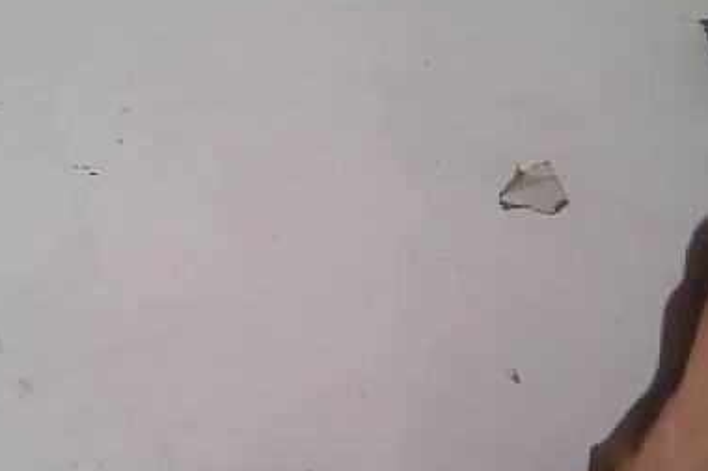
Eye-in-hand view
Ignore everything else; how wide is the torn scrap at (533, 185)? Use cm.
Approximately 1.9cm.
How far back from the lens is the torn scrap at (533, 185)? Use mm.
Roughly 293mm.
